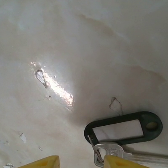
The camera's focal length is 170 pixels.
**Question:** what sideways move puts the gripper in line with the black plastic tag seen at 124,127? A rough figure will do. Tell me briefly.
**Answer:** Should be 3 cm right.

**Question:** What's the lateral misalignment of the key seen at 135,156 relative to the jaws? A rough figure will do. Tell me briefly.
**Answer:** Best guess: 4 cm right.

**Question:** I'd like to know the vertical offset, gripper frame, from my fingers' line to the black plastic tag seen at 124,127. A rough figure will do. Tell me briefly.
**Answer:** A correction of 1 cm up.

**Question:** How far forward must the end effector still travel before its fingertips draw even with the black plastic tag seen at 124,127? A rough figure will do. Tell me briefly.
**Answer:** 2 cm ahead.

